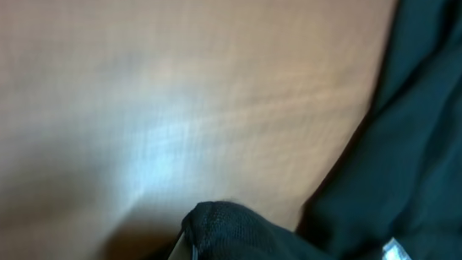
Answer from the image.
### How far in front of the end effector tip, along its axis, is the black garment seen at (395, 192)?
10.0 centimetres

### Looking at the image, how far left or right of the fingertips is the black garment seen at (395, 192)?
right: 14.5 centimetres

